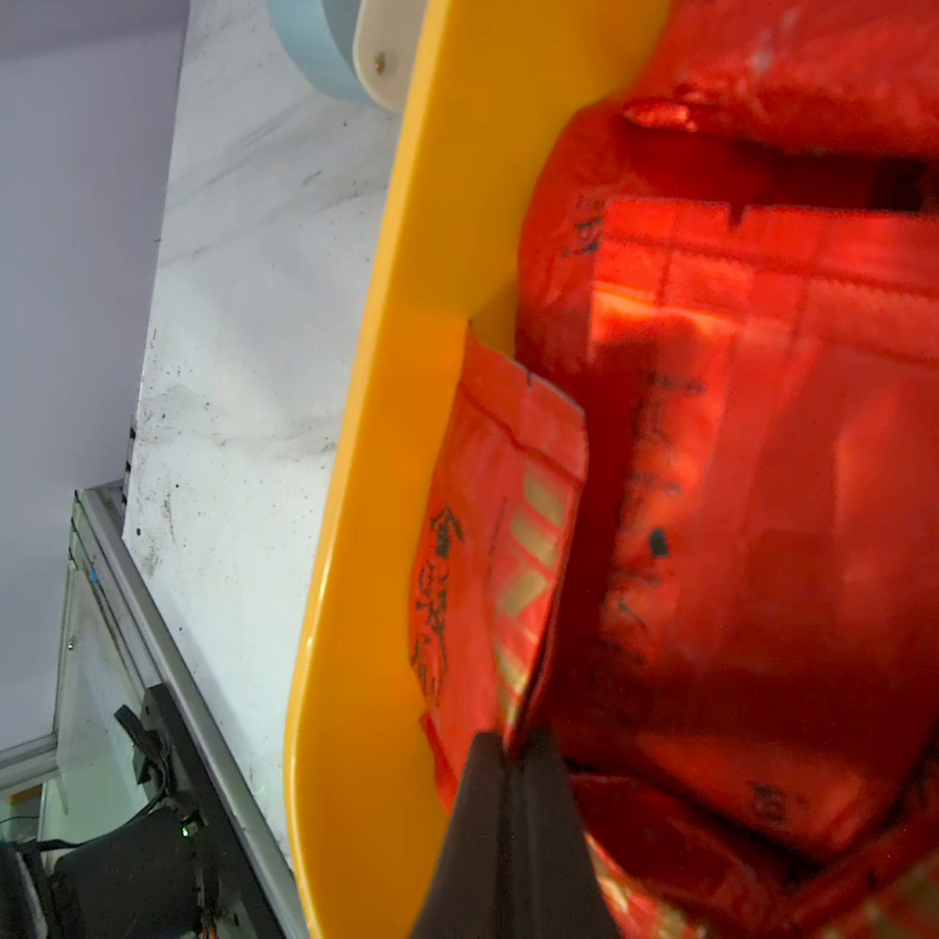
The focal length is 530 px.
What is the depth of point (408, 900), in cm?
12.4
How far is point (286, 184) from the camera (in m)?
0.238
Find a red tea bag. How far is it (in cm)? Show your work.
Pixel: (853, 376)
Edges: (818, 857), (890, 214)
Size in the image = √((890 - 818)² + (857 - 214)²) = 647 px
True size ≈ 8.3 cm
Distance = focal length × true size / size in the image = 530 × 8.3 / 647 = 6.8 cm
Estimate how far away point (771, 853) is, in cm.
8.6
